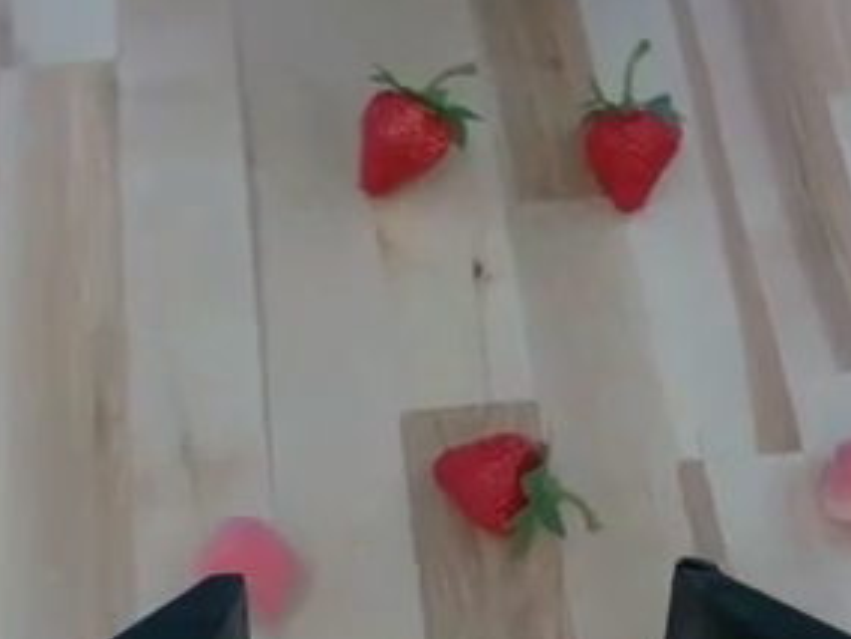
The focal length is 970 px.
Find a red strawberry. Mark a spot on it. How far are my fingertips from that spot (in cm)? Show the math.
Where the fingertips would meet: pixel (451, 612), depth ≈ 11.0 cm
Red strawberry: pixel (634, 132), depth ≈ 32.4 cm
Ahead = object depth − fingertip depth = 32.4 − 11.0 = 21.4 cm
Right of the fingertips ≈ 8.2 cm
Down from the fingertips ≈ -12.3 cm
Total distance = √(ahead² + right² + down²) = √(21.4² + 8.2² + (-12.3)²) = 26.0 cm
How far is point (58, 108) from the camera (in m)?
0.349
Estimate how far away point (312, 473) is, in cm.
31.3
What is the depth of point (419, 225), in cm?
34.1
